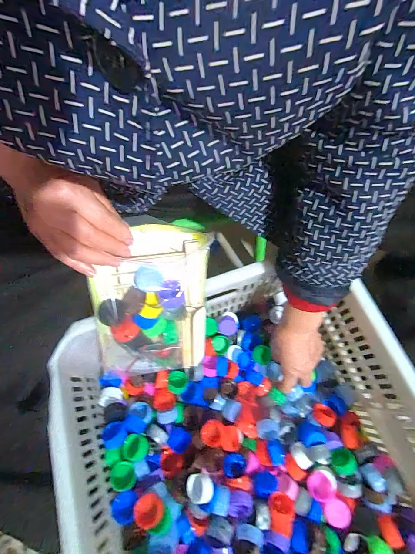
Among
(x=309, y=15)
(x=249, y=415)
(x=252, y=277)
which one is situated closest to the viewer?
(x=309, y=15)

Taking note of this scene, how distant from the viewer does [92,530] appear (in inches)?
12.28

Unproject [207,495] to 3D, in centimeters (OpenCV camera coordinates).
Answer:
(0.0, 28.2, 36.5)

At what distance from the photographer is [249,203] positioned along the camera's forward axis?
1.113 feet

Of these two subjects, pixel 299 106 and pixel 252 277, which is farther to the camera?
pixel 252 277

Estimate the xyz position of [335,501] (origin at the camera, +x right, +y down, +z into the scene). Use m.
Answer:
(0.178, 0.312, 0.393)

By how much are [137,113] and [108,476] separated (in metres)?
0.427

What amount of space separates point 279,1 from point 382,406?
460 millimetres

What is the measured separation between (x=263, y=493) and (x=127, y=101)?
0.477 m

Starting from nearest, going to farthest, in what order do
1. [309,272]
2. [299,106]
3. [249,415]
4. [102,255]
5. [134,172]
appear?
[299,106]
[134,172]
[102,255]
[309,272]
[249,415]

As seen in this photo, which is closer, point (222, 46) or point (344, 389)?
point (222, 46)

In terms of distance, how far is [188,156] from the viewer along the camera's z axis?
7.69 inches

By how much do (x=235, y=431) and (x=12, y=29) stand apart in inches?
18.82

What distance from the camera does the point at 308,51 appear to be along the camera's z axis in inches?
5.24

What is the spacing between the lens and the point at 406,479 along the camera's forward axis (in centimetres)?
38.2

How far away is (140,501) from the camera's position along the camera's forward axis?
0.360 meters

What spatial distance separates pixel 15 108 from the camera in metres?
0.156

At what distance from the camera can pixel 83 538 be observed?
0.969 feet

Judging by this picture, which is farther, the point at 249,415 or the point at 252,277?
the point at 249,415

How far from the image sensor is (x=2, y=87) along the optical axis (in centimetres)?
14.9

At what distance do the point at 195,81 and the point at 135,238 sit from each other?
0.197 metres

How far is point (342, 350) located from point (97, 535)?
0.409 metres

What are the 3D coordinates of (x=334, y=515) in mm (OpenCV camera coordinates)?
(173, 324, 385)
